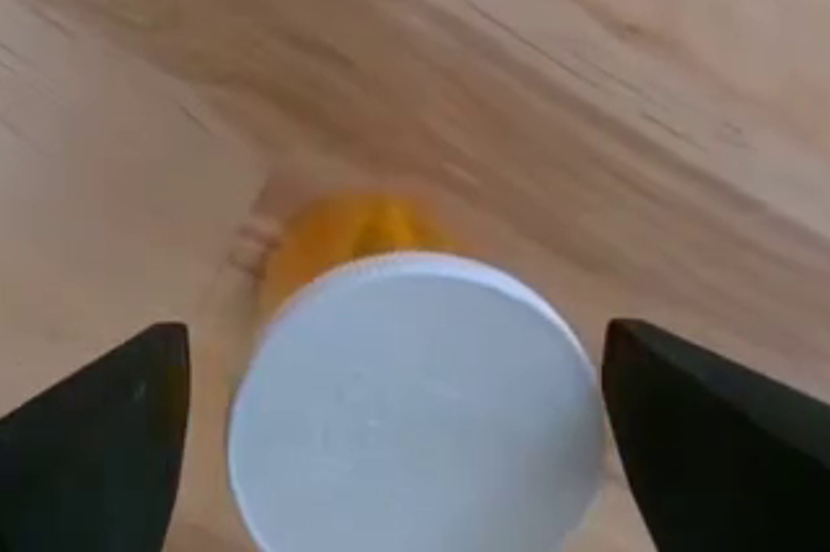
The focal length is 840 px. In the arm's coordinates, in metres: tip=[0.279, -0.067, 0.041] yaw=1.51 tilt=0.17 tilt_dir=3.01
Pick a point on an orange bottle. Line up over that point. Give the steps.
Orange bottle: pixel (413, 423)
Spot straight below the gripper: (410, 351)
Offset right in the image: about -0.001 m
Offset up in the image: about -0.003 m
Image right, in the arm's axes = (cos(yaw), sin(yaw)) = (cos(1.51), sin(1.51)) = (0.061, 0.998)
Image up, in the arm's axes = (-sin(yaw), cos(yaw)) = (-0.998, 0.061)
Move = offset right * image right + offset up * image up = -0.001 * (0.061, 0.998) + (-0.003) * (-0.998, 0.061) = (0.003, -0.001) m
New position = tip + move = (0.279, -0.067) + (0.003, -0.001) = (0.282, -0.068) m
Distance to move = sqrt(0.003^2 + (-0.001)^2) = 0.003 m
Already lined up (within 0.02 m)? 0.003 < 0.02, so yes
